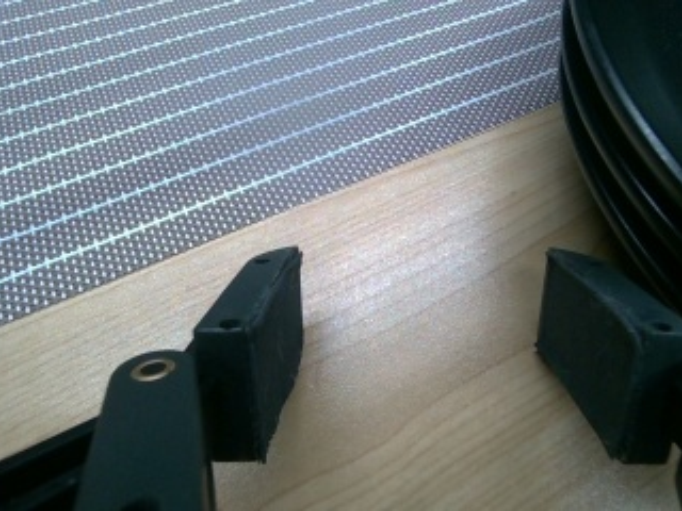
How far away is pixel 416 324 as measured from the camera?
0.353 feet

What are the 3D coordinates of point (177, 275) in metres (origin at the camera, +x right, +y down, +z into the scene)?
(-0.040, 0.005, 0.118)

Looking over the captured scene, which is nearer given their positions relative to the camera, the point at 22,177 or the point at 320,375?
the point at 320,375

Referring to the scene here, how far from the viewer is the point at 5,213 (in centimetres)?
13.0

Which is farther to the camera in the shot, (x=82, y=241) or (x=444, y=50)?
(x=444, y=50)

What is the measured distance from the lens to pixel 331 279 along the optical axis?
0.115 m

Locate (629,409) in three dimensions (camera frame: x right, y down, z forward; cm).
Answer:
(4.2, 2.3, 6.4)

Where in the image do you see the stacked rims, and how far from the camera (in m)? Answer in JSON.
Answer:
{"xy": [674, 213], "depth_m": 0.074}

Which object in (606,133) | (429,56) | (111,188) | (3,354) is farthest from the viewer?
(429,56)

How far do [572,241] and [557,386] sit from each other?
0.040 meters

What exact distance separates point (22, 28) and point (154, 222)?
0.356ft

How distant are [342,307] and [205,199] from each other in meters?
0.050

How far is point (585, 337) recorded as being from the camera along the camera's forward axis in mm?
75

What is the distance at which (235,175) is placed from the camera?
5.26 inches

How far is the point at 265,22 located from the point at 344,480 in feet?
0.508

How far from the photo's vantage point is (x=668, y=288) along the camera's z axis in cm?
6.9

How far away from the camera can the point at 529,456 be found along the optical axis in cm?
9.1

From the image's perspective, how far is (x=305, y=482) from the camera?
9.2 cm
